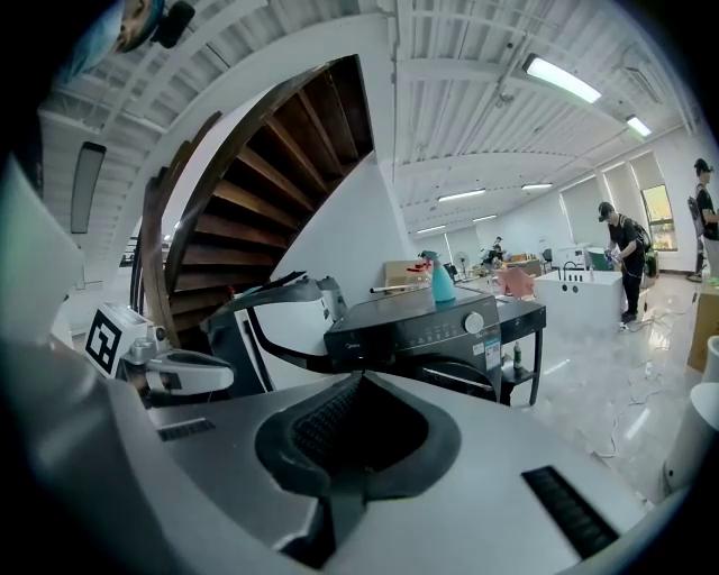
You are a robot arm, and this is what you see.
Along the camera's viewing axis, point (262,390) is 699 millimeters out.
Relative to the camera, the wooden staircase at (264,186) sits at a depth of 1144 millimeters.
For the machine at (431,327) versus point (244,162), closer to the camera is the machine at (431,327).
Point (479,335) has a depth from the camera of 469 millimeters.
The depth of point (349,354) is 543 millimeters.
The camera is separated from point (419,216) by 4391 millimeters.
